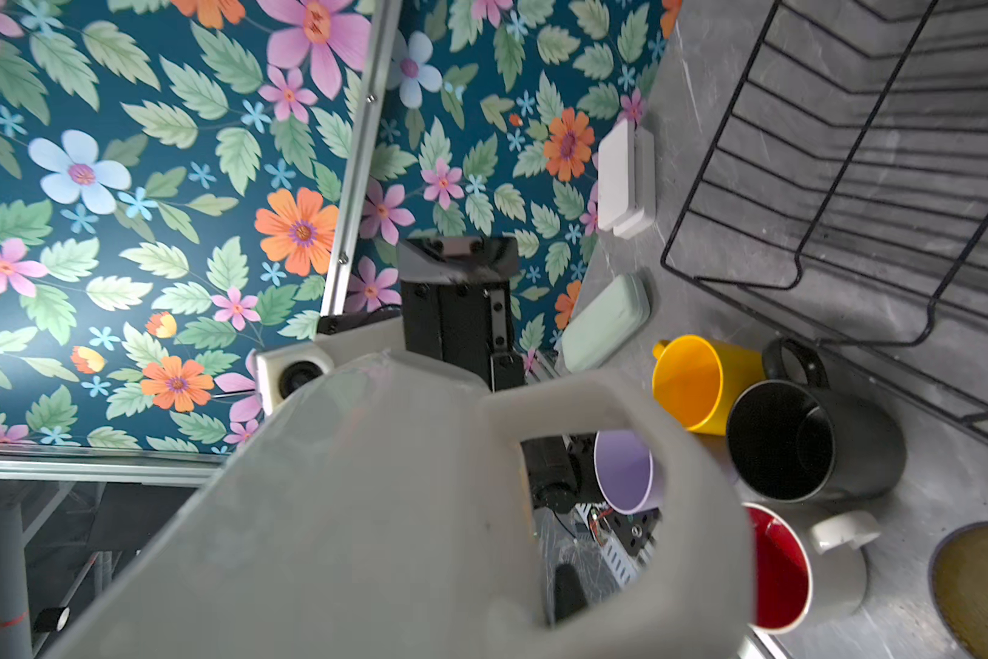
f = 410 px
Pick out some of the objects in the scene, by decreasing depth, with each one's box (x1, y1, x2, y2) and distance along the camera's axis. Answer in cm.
light green case: [561, 274, 650, 372]; 58.8 cm
white plastic box: [598, 119, 655, 238]; 56.1 cm
yellow mug: [652, 335, 766, 436]; 40.6 cm
black mug: [727, 339, 906, 502]; 35.1 cm

